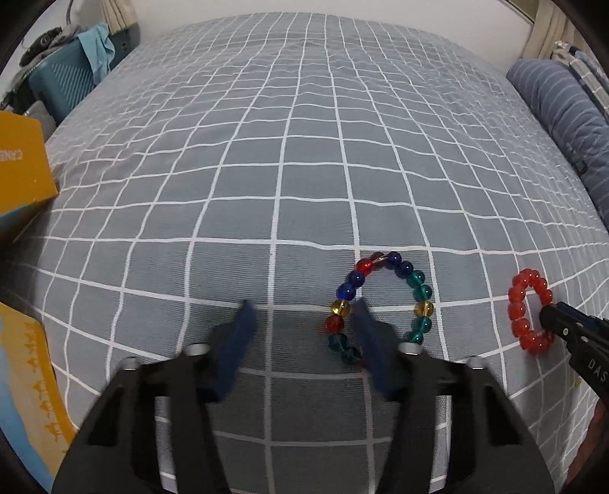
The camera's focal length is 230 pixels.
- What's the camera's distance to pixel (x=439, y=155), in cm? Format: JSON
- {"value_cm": 19.4}
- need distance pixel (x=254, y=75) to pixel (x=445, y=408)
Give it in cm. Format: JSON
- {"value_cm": 44.6}
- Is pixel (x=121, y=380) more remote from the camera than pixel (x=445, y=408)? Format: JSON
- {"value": false}
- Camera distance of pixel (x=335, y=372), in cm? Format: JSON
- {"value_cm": 10.2}
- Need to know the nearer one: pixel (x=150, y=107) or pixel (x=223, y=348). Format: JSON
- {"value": "pixel (x=223, y=348)"}
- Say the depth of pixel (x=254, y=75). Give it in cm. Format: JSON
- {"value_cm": 29.0}
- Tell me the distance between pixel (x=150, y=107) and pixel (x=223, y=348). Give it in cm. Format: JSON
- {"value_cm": 37.1}
